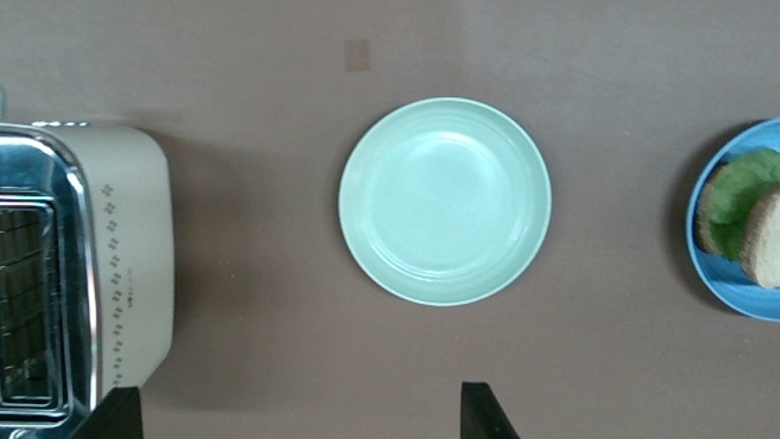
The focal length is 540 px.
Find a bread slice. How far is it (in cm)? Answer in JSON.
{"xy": [759, 252], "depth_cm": 46.4}
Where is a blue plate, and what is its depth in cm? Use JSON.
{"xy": [722, 276], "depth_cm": 52.6}
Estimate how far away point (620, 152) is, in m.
0.524
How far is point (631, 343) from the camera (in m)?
0.546
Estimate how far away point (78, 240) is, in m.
0.362
